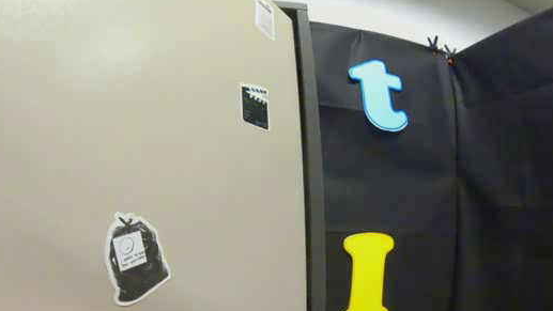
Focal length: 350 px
1. Estimate the distance that separates the spot at pixel (x=515, y=234) and the spot at pixel (x=461, y=22). Answer in inches.
My estimate is 40.1 in.
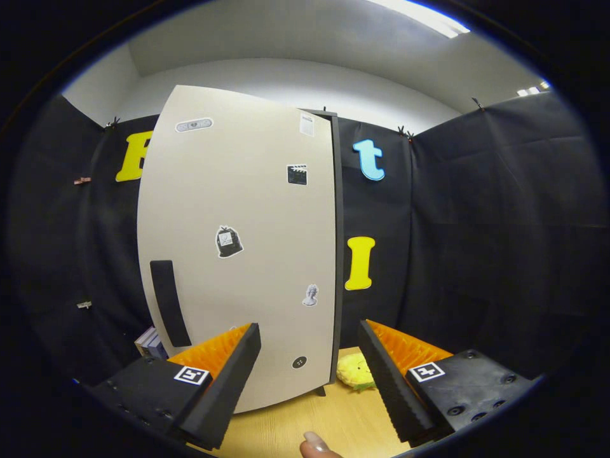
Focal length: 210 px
2. Estimate the distance that separates the spot at pixel (x=291, y=301) and the spot at pixel (x=187, y=184). Answer in inches.
My estimate is 10.8 in.
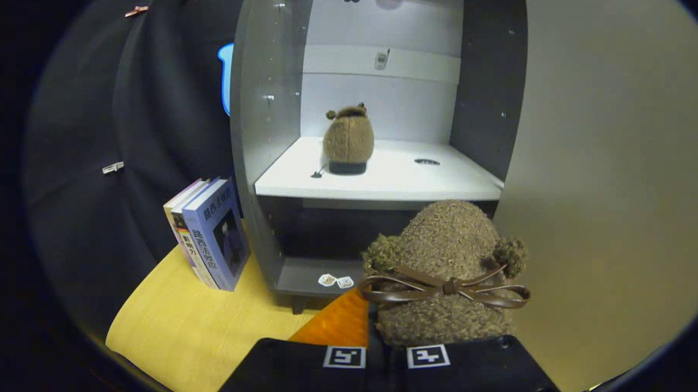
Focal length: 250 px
3. Estimate the distance that separates the spot at pixel (x=220, y=67) and the spot at pixel (x=404, y=64). Answer in inches.
My estimate is 21.3 in.
